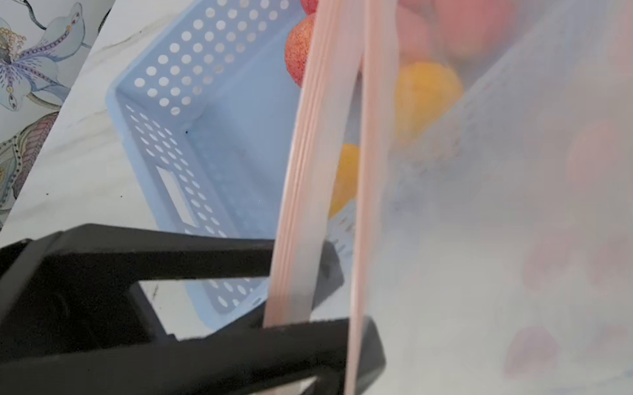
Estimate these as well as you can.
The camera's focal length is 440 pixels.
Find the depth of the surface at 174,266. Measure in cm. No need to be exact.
12 cm
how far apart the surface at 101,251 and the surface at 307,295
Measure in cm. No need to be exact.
5 cm
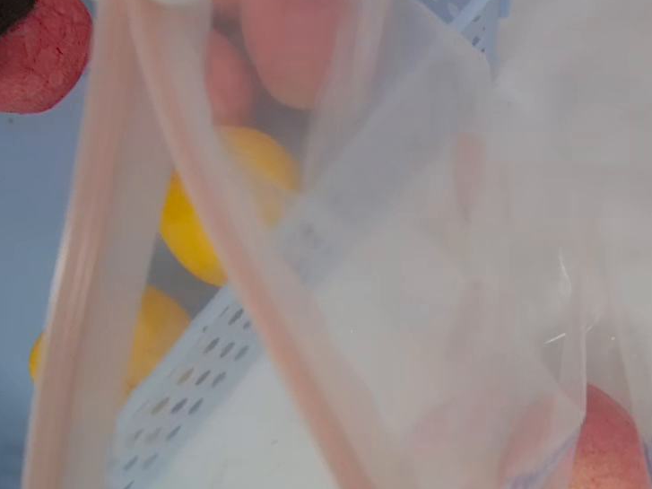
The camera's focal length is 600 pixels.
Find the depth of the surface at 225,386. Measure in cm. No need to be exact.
29 cm
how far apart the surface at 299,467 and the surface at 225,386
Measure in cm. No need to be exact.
5 cm
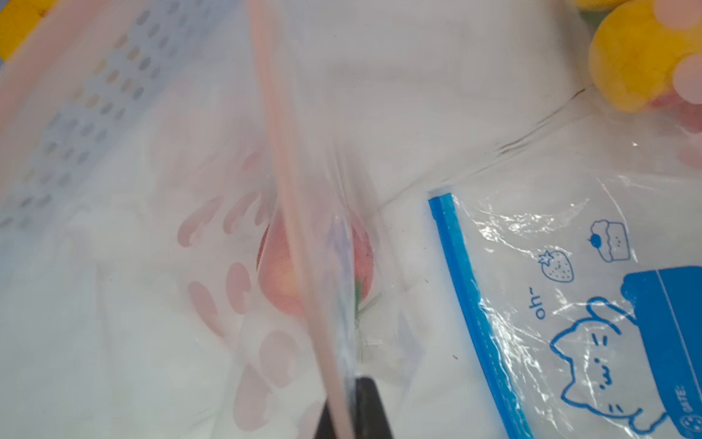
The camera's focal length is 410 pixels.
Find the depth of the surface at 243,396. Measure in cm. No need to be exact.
25 cm
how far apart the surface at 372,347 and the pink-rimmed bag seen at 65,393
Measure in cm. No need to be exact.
18 cm
